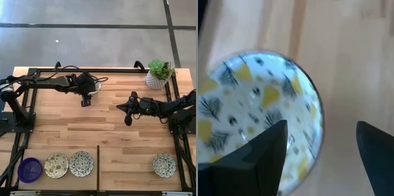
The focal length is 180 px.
Operator: Need the left-right offset of the mini bowl near 251,117 wrt the fingertips. Roughly is fine.
Robot: Left 0.07 m
Operator: Would moving the gripper 0.2 m in its pointing direction leave it still before the mini bowl near 251,117?
Robot: No
